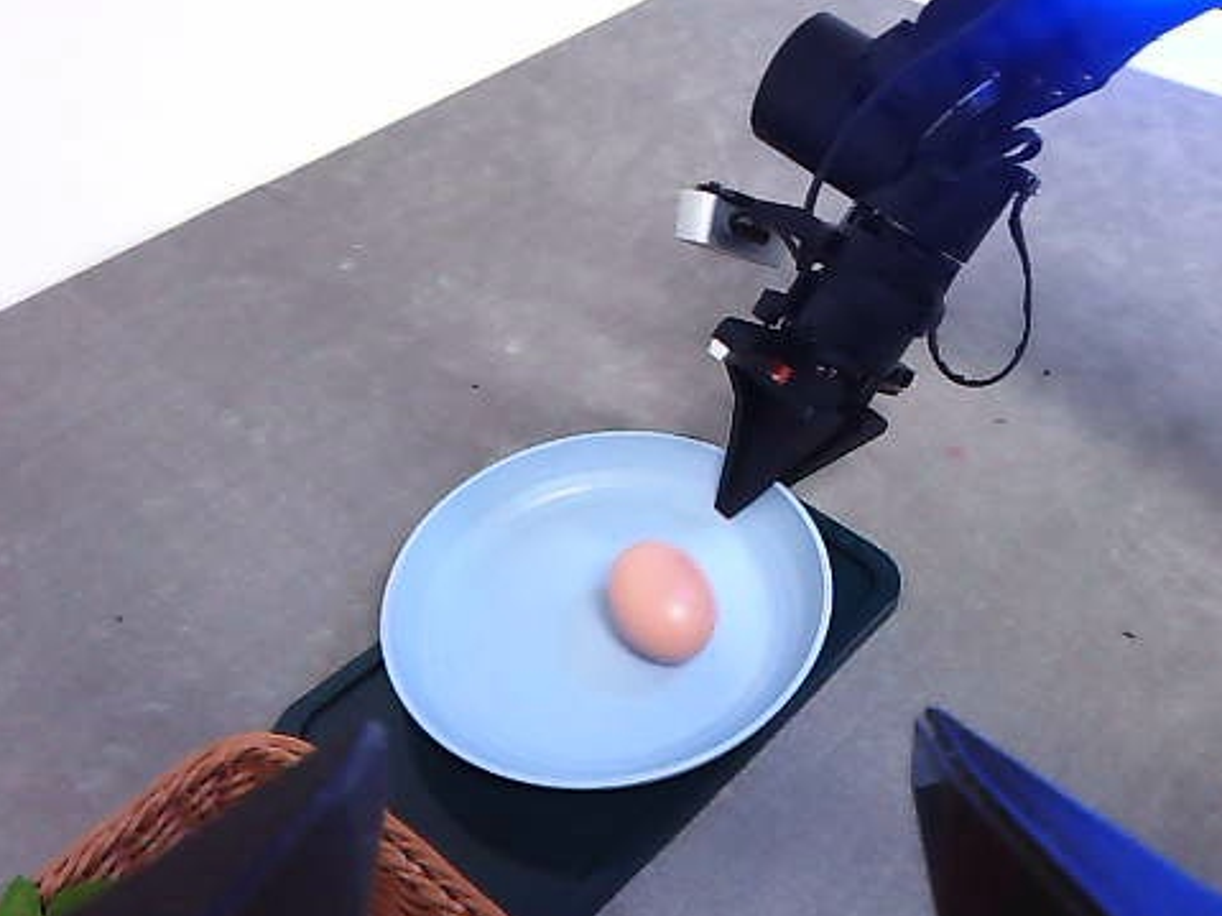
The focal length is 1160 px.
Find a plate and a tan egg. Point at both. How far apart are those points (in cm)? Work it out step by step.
Plate: pixel (506, 657), depth ≈ 53.6 cm
Tan egg: pixel (664, 608), depth ≈ 52.7 cm
Difference across the image ≈ 7.7 cm
Depth difference = 53.6 − 52.7 = 0.9 cm
Straight-line distance = √(difference across the image² + depth difference²) = √(7.7² + 0.9²) = 7.8 cm
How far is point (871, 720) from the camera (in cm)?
51.5
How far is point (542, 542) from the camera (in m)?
0.586
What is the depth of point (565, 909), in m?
0.453
